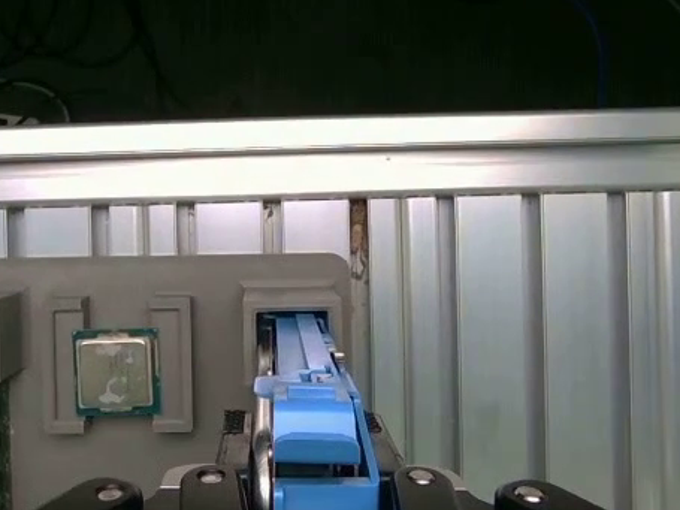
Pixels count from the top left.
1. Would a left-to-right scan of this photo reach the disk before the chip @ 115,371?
no
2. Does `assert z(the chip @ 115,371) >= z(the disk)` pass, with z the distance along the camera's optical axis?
yes
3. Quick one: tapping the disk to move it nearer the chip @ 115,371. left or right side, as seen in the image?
right
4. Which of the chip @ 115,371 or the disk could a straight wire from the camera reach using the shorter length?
the disk
